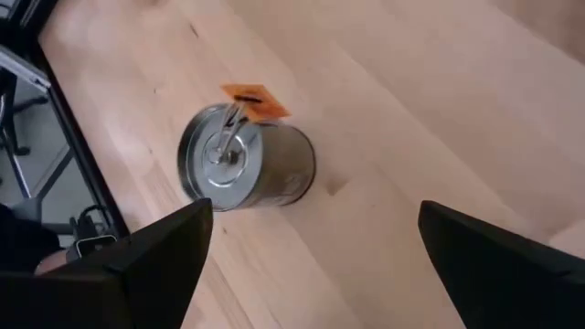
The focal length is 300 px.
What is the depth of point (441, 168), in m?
0.226
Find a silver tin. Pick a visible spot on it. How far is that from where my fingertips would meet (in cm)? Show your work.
Where the fingertips would meet: pixel (319, 213), depth ≈ 10.9 cm
Silver tin: pixel (265, 176), depth ≈ 19.9 cm
Forward = object depth - fingertip depth = 19.9 - 10.9 = 9.0 cm
Right of the fingertips ≈ -2.7 cm
Down from the fingertips ≈ -0.9 cm
Straight-line distance = sqrt(forward^2 + right^2 + down^2) = sqrt(9.0^2 + (-2.7)^2 + (-0.9)^2) = 9.4 cm
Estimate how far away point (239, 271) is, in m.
0.299
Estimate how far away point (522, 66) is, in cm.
20.8
